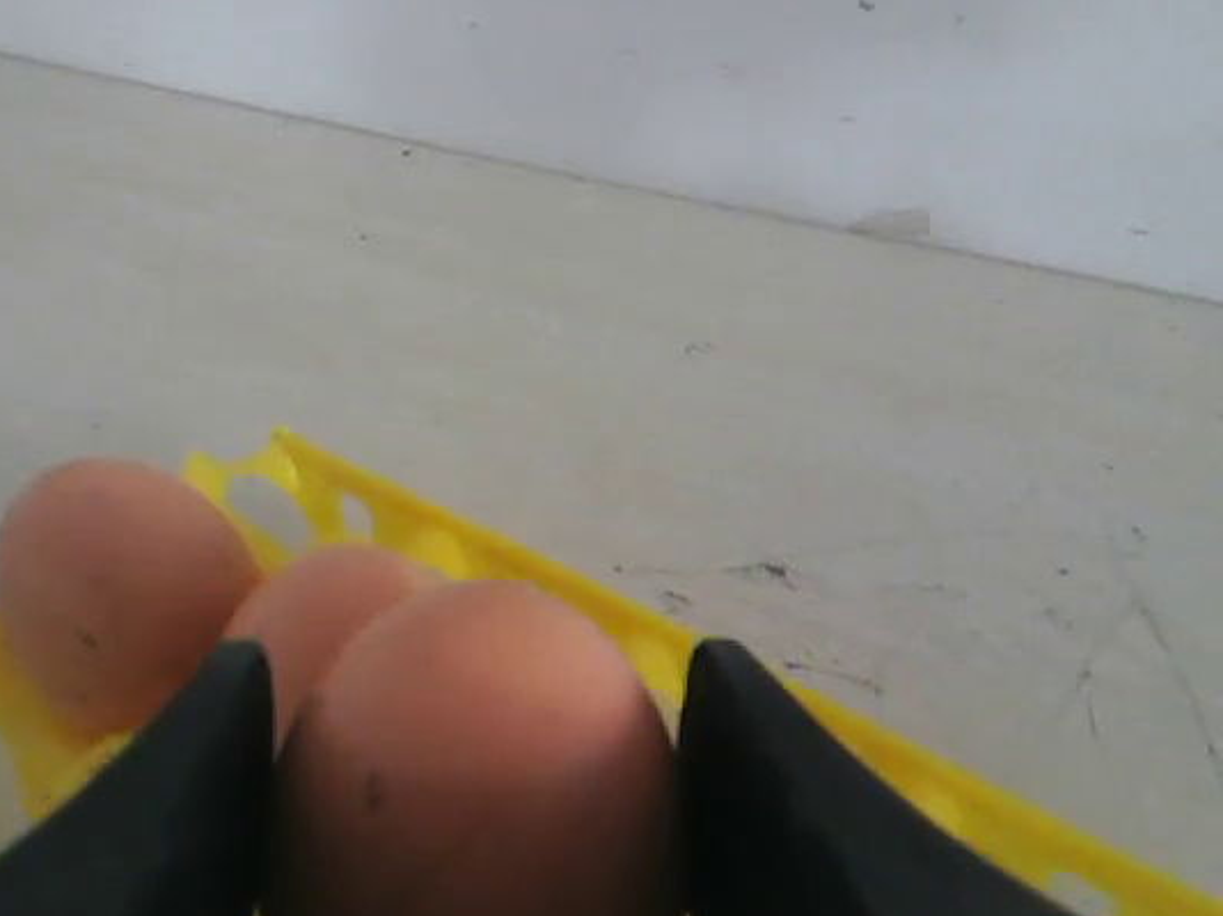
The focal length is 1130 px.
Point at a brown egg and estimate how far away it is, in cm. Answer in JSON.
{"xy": [477, 818], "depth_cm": 9.2}
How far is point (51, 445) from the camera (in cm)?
30.4
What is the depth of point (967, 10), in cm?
26.3
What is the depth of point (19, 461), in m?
0.301
